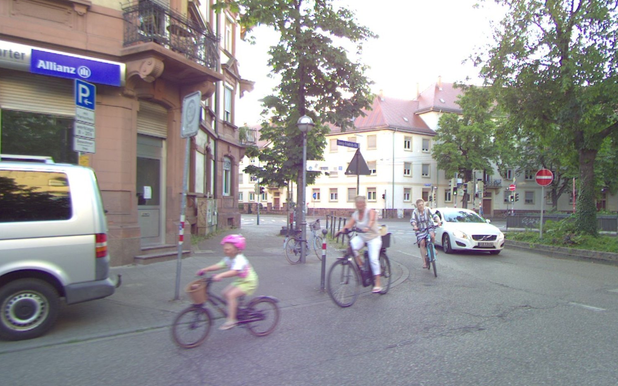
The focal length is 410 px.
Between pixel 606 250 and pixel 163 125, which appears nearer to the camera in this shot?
pixel 163 125

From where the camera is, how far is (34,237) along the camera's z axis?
4726mm

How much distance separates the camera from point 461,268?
9351mm

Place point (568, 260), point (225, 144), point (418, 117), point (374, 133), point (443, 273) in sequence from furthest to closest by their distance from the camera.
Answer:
1. point (418, 117)
2. point (374, 133)
3. point (225, 144)
4. point (568, 260)
5. point (443, 273)

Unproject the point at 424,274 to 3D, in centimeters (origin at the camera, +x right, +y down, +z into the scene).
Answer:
(249, 167, 862)

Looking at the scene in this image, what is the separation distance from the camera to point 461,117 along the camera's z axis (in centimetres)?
4833

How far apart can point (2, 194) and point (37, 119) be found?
964 cm

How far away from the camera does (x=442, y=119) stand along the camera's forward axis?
48.2m

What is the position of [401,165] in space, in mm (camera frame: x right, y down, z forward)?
(11197, -3157, 48858)

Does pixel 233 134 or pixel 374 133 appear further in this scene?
pixel 374 133

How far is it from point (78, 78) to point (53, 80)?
8.63ft

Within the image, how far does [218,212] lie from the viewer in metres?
21.0

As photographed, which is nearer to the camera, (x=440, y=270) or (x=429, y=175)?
(x=440, y=270)

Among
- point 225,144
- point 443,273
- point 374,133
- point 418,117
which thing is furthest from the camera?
point 418,117

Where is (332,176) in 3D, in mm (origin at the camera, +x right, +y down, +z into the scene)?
(3047, -1950, 51505)

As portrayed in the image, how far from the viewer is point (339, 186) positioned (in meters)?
50.9

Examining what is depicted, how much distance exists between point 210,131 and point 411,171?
114 ft

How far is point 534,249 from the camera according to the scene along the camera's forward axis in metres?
13.8

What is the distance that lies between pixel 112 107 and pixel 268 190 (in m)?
56.5

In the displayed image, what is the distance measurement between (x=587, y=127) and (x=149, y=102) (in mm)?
14616

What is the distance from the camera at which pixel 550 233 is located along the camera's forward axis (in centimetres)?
1390

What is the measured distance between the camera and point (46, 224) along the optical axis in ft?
15.8

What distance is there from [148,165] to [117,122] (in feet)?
15.0
